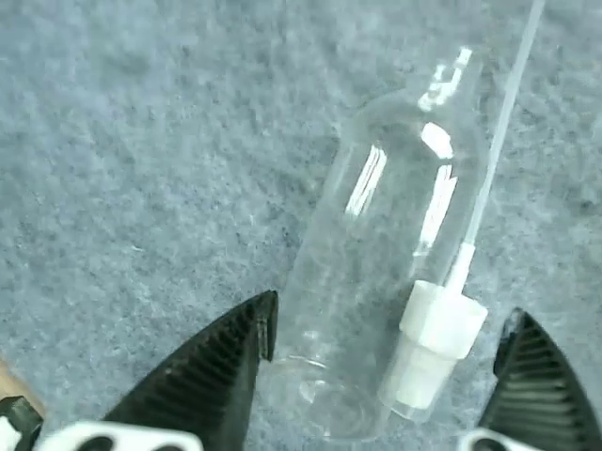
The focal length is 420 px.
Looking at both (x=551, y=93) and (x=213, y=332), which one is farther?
(x=551, y=93)

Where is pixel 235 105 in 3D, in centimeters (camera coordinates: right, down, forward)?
(-2.6, -4.1, 14.3)

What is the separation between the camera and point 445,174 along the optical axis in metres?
0.143

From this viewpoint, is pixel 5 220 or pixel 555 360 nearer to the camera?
pixel 555 360

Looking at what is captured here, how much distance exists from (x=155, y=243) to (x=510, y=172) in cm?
12.3

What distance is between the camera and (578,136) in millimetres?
143

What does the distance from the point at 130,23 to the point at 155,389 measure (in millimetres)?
119

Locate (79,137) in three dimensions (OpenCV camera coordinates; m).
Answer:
(-0.079, -0.030, 0.144)

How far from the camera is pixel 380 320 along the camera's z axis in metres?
0.146

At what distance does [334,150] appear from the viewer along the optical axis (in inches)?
5.64

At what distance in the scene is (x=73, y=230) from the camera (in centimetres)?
14.6

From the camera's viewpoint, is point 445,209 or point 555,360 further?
point 445,209

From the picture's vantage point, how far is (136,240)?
0.146 m

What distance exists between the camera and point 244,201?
144mm

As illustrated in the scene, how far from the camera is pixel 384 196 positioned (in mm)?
144

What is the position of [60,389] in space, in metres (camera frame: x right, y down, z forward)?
(-0.089, 0.058, 0.150)

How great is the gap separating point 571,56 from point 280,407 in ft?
0.509

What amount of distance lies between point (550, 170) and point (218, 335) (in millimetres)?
119

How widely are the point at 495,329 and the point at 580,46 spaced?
99 mm

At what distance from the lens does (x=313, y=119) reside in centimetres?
14.3

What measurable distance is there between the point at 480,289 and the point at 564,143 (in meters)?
0.057
